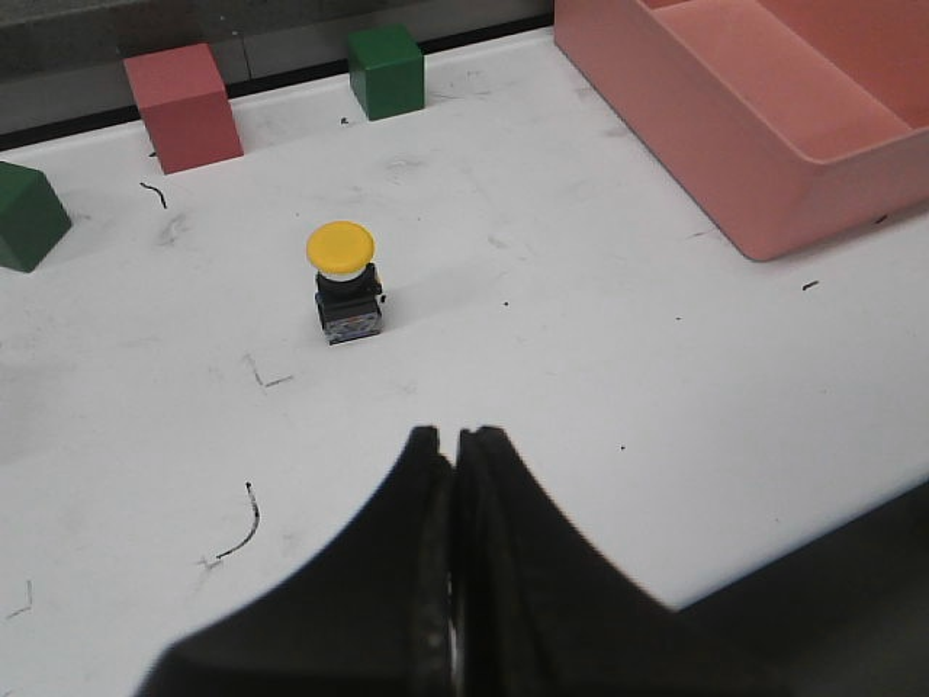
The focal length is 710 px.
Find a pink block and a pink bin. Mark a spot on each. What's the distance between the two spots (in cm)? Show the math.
Pink block: at (179, 90), depth ≈ 49.1 cm
Pink bin: at (781, 108), depth ≈ 60.3 cm
Gap across the image ≈ 46.2 cm
Depth gap = 60.3 − 49.1 = 11.2 cm
Total distance = √(gap across the image² + depth gap²) = √(46.2² + 11.2²) = 47.5 cm
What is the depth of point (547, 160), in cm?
55.6
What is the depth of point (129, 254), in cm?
48.1
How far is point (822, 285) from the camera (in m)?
0.491
